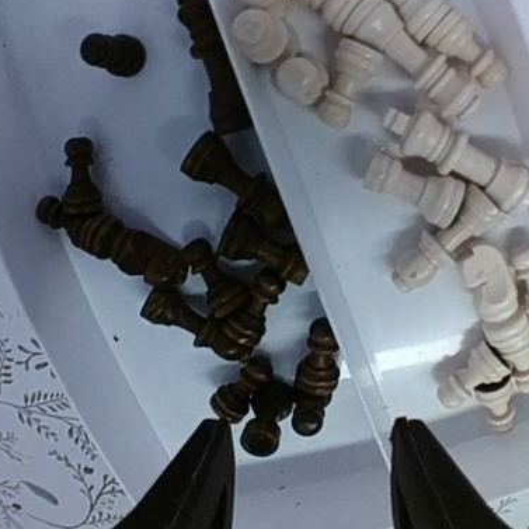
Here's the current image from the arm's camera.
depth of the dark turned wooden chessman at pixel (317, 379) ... 16 centimetres.
